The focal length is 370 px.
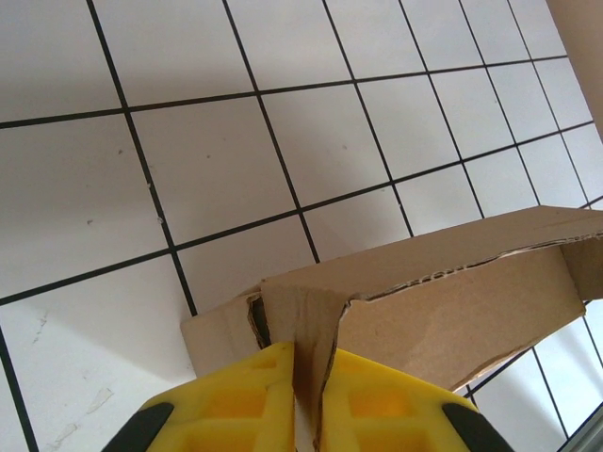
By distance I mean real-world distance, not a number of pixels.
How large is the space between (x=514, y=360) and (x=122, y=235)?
0.367 m

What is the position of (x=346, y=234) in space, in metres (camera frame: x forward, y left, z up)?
(0.307, -0.038, -0.005)

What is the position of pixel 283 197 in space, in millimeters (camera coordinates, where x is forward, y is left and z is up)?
(288, 13, 24)

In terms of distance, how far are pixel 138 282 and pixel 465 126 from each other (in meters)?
0.356

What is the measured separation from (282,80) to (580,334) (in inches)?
16.59

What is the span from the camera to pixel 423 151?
0.364 meters

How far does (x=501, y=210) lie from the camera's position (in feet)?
1.305

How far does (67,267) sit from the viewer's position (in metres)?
0.219

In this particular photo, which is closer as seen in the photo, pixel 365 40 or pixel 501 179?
pixel 365 40

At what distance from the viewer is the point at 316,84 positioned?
323 millimetres

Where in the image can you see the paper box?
(452, 301)

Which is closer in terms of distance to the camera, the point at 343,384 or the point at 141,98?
the point at 343,384

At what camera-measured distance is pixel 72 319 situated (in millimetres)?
214

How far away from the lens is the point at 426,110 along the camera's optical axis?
0.377 m

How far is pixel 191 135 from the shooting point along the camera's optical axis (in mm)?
267

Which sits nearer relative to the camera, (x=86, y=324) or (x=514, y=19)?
(x=86, y=324)

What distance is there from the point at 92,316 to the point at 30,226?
0.209 ft

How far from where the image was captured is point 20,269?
0.209 meters
